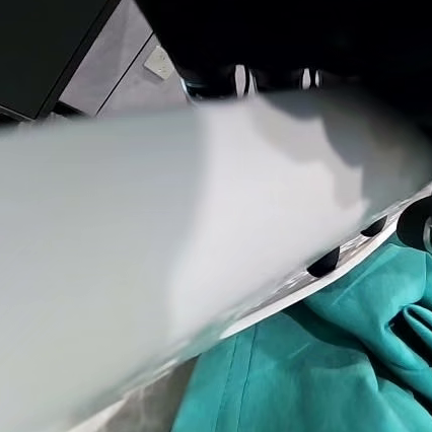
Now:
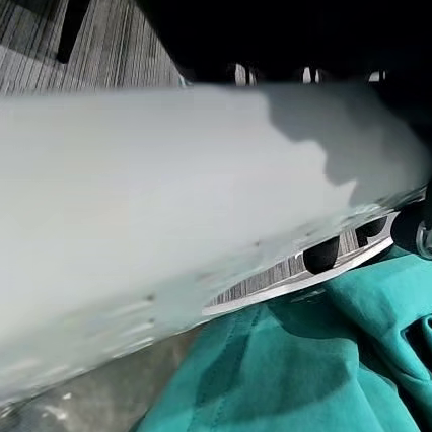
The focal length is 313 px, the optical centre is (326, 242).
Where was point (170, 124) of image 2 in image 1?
[236, 336]
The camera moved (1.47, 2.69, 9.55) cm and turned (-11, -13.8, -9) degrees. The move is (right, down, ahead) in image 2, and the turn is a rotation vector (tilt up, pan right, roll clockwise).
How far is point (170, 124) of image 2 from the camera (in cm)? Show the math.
Same point in image 1: (236, 336)
Lens distortion: small
Corrected for the turn = (236, 336) rotated by (11, 13.8, 9) degrees = (307, 263)
Parallax in y = 263 - 124 = 139 px
Pixels from centre = 263 - 242 = 21 px
Depth = (focal length * move down - pixels from centre * move ahead) / parallax = (313 * 2.69 - 21 * 9.55) / 139 = (841.97 - 200.55) / 139 = 641.42 / 139 = 4.6 cm
